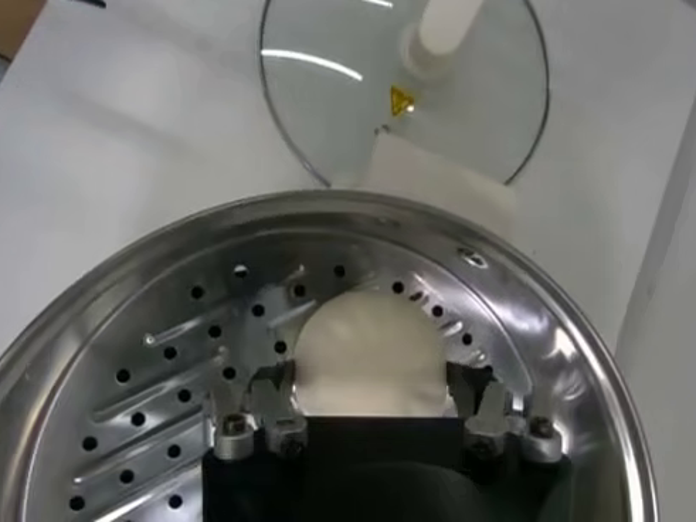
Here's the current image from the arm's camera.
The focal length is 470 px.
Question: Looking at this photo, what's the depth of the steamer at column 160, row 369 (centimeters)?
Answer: 23.8 centimetres

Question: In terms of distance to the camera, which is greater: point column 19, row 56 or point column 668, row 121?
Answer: point column 668, row 121

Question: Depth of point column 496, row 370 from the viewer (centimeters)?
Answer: 28.0 centimetres

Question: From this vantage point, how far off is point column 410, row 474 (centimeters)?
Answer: 13.3 centimetres

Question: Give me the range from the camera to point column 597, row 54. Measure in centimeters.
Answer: 48.6 centimetres

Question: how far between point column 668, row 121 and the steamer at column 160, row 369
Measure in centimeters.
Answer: 55.9 centimetres

